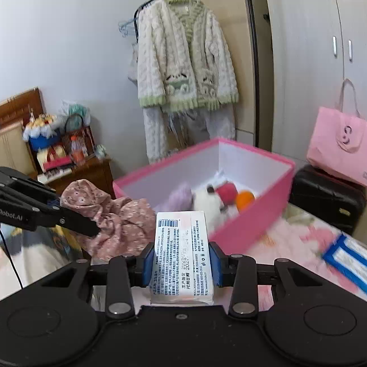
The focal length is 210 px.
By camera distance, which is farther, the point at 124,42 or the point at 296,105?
the point at 124,42

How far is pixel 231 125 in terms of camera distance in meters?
1.275

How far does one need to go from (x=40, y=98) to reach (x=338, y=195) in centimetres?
171.3

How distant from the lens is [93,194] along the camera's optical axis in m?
0.187

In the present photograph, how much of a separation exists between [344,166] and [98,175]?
125.0 cm

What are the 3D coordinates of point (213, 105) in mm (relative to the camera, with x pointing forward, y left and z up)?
(1098, -163, 435)

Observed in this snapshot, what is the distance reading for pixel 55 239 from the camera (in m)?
0.809

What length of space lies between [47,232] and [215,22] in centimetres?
135.4

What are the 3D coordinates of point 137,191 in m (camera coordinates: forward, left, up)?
(0.387, 0.085, -0.014)

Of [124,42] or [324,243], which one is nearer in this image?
[324,243]

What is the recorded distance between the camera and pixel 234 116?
1.266 meters

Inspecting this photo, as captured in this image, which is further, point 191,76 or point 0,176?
point 191,76

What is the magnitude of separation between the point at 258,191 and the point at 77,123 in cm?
121.2

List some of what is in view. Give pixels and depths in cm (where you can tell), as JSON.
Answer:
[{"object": "floral bedspread", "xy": [305, 234], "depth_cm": 34.9}, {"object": "wardrobe", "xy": [347, 70]}, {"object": "cardigan", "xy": [186, 57], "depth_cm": 90.9}]

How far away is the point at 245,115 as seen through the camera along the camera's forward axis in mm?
1207

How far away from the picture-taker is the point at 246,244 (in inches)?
12.62

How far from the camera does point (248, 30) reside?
0.907m

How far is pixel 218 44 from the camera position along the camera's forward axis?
944 millimetres
